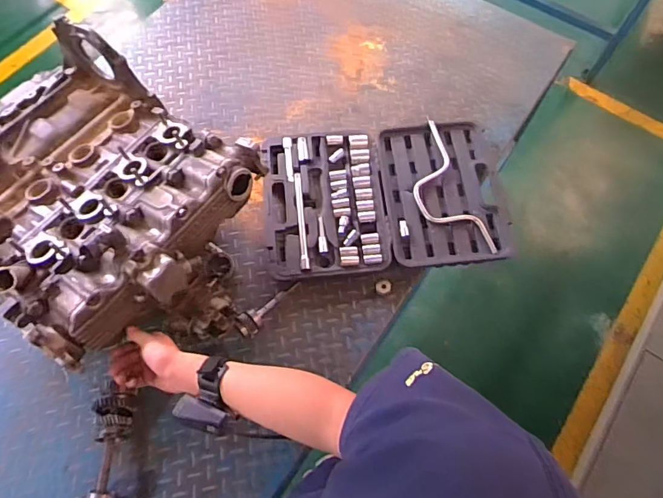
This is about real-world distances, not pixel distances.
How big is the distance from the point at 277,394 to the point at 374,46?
1114 mm

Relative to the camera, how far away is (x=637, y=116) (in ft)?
7.09

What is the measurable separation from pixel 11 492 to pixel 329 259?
76.7cm

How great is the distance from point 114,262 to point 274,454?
0.48 meters

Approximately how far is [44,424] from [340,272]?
68.0 centimetres

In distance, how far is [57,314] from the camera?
0.66 metres

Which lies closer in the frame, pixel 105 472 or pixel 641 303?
pixel 105 472

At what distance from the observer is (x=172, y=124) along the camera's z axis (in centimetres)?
82.9

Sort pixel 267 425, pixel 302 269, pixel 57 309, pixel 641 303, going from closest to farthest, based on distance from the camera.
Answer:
pixel 267 425 → pixel 57 309 → pixel 302 269 → pixel 641 303

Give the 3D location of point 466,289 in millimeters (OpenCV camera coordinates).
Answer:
(551, 164, 1877)

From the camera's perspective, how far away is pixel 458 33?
1.40m

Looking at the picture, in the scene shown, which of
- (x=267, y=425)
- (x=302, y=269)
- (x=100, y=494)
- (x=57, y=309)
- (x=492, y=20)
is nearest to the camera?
(x=267, y=425)

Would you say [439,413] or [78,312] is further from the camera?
[78,312]

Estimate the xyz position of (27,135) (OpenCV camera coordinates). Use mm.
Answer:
(-556, -207, 842)

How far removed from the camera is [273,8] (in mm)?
1389

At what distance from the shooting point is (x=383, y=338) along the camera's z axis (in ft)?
5.39

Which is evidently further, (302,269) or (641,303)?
(641,303)

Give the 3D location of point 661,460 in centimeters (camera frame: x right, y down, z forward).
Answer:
(109.7, 70.1, 153.2)

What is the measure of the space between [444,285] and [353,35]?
975mm

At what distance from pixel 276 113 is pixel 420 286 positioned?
86.9 cm

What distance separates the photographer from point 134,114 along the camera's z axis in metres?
0.86

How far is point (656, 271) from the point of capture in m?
1.80

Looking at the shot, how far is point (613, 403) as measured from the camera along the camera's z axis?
5.370 ft
